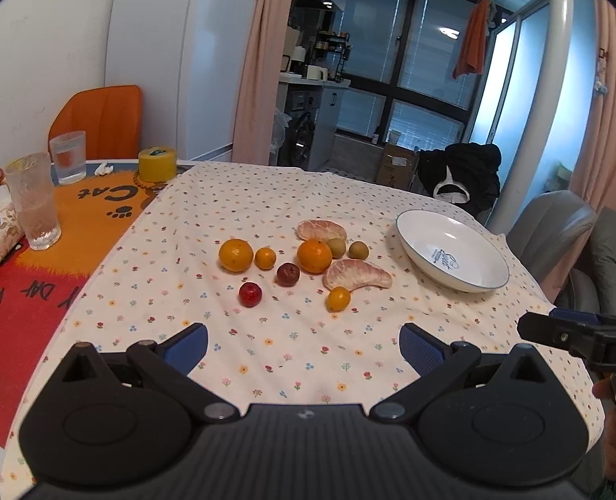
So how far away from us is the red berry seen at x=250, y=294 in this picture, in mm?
About 287 millimeters.

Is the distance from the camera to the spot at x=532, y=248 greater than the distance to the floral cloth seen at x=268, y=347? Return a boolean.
True

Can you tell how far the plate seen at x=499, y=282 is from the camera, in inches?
About 14.4 inches.

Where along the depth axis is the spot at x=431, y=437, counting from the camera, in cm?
About 4.7 centimeters.

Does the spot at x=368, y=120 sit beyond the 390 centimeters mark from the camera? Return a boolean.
False

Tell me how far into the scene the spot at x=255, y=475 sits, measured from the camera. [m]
About 0.040 meters.

